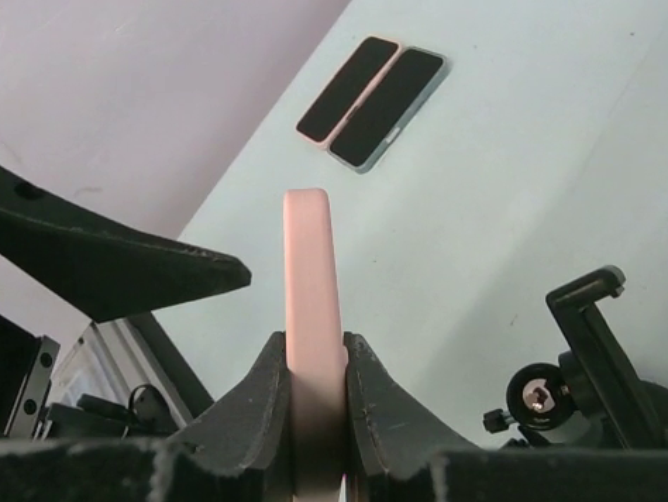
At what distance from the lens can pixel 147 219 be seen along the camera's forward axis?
0.778 meters

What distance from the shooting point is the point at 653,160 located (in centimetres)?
41.4

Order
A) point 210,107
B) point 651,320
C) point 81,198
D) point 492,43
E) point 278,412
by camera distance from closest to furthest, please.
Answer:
1. point 278,412
2. point 651,320
3. point 492,43
4. point 81,198
5. point 210,107

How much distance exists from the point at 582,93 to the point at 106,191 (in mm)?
575

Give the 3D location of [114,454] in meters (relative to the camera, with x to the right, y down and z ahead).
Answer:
(-0.014, 0.013, 0.034)

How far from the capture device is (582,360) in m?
0.196

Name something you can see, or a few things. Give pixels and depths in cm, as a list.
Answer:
- black phone stand [595,364]: 19.4 cm

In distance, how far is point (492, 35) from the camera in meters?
0.574

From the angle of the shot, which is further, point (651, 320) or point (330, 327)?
point (651, 320)

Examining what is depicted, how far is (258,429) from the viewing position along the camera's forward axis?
8.2 cm

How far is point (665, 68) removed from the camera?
44.3 cm

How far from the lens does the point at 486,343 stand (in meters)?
0.424

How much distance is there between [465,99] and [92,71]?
44.0cm

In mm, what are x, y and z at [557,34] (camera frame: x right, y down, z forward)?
(208, -201, 524)

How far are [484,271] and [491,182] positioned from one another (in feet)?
0.284

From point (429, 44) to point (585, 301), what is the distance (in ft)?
1.645

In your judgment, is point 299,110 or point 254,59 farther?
point 254,59

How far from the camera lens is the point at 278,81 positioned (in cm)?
80.9
